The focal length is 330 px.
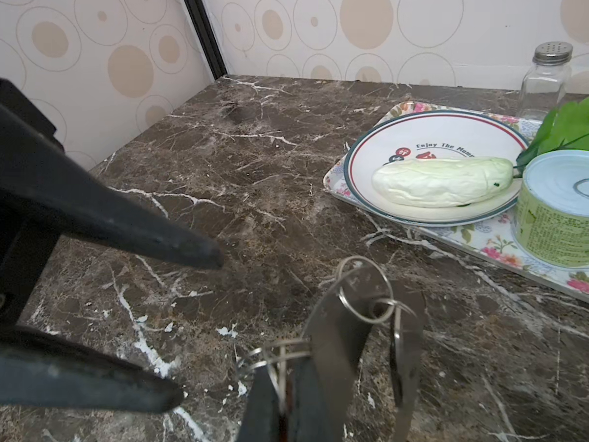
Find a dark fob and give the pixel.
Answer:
(396, 360)

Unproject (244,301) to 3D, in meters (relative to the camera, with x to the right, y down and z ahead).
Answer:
(-0.052, 0.076, 0.346)

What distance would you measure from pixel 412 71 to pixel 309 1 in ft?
0.78

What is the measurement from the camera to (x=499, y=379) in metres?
0.25

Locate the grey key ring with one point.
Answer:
(330, 334)

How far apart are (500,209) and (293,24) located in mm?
551

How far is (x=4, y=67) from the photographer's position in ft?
1.76

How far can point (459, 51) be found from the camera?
0.52m

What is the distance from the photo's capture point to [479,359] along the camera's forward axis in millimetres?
260

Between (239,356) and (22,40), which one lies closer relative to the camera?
(239,356)

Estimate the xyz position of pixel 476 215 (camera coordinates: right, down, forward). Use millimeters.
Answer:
(170, -6, 314)

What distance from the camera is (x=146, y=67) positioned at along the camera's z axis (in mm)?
728

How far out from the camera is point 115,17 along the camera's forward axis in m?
0.65

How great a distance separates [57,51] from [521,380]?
0.81m

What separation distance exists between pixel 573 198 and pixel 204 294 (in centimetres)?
34.2

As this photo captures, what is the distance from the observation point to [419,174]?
1.087ft

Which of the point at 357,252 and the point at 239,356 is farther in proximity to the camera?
the point at 357,252

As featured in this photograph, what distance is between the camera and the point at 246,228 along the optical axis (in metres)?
0.42

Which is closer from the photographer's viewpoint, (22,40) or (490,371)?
(490,371)
